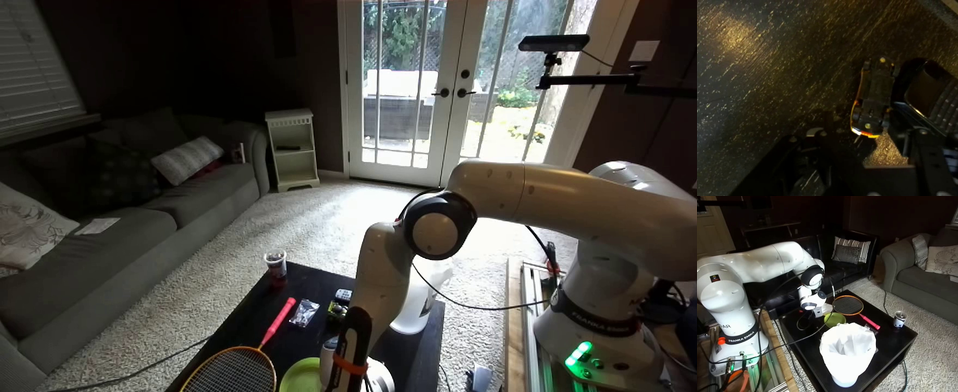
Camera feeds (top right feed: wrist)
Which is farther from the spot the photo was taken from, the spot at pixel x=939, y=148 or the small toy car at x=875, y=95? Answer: the small toy car at x=875, y=95
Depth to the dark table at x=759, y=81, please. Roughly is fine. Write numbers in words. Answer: one hundred sixty-eight millimetres
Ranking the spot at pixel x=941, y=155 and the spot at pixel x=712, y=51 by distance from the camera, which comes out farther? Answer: the spot at pixel x=712, y=51
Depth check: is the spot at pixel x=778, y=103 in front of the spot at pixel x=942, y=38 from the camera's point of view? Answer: yes
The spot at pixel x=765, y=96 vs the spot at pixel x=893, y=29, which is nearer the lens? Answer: the spot at pixel x=765, y=96
